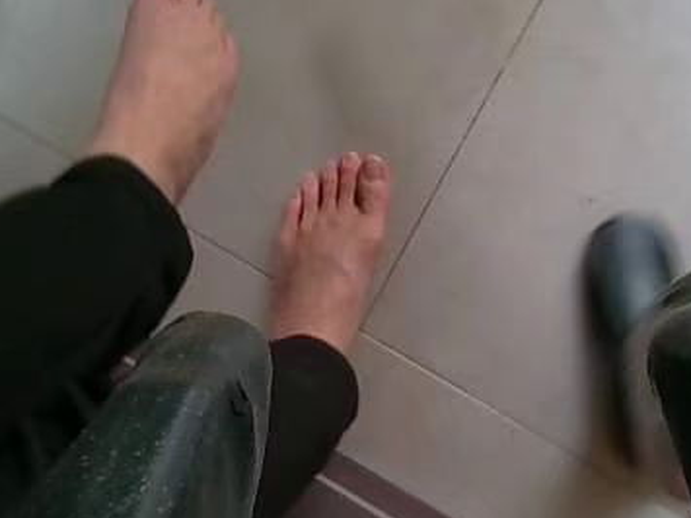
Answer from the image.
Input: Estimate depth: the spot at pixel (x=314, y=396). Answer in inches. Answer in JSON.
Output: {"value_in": 21.6}
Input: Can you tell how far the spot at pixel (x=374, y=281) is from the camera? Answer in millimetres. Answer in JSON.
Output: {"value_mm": 676}
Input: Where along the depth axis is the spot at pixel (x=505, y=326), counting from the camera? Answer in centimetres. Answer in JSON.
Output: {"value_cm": 64.7}
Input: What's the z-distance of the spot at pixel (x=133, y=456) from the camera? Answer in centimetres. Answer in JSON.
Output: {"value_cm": 6.6}
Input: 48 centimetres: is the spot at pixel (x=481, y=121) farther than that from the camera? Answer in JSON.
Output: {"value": true}
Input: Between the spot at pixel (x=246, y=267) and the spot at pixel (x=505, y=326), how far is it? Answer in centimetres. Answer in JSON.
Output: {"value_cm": 23.0}
